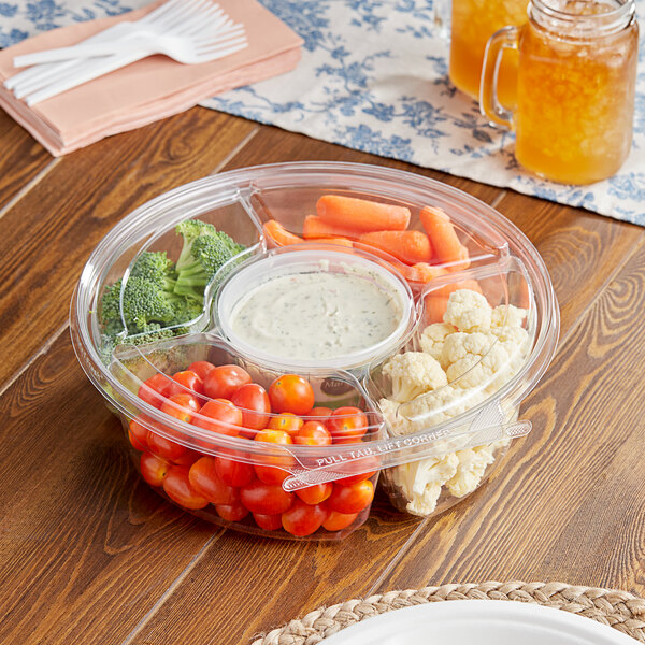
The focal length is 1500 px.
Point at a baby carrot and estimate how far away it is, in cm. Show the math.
Pixel: (361, 214)
Edge pixels: (316, 206), (409, 220)
Size in the image = sqrt((409 - 316)**2 + (220 - 206)**2) = 94 px
Physical size ~ 5.4 cm
Depth = focal length * physical size / size in the image = 1500 * 5.4 / 94 = 86.2 cm
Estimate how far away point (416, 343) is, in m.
0.796
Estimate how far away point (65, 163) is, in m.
1.041
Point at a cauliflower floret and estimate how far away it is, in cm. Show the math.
Pixel: (413, 375)
Edge pixels: (385, 375), (444, 373)
Size in the image = sqrt((444 - 385)**2 + (375 - 373)**2) = 59 px
Physical size ~ 3.0 cm
Depth = focal length * physical size / size in the image = 1500 * 3.0 / 59 = 76.3 cm
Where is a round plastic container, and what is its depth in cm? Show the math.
Pixel: (380, 390)
Edge pixels: (83, 364), (556, 339)
Size in the image = sqrt((556 - 83)**2 + (364 - 339)**2) = 474 px
Physical size ~ 24.6 cm
Depth = focal length * physical size / size in the image = 1500 * 24.6 / 474 = 77.8 cm
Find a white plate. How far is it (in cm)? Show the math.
Pixel: (478, 626)
Edge pixels: (321, 641), (635, 641)
Size in the image = 635 - 321 = 314 px
Physical size ~ 14.2 cm
Depth = focal length * physical size / size in the image = 1500 * 14.2 / 314 = 67.8 cm
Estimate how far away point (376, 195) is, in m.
0.884
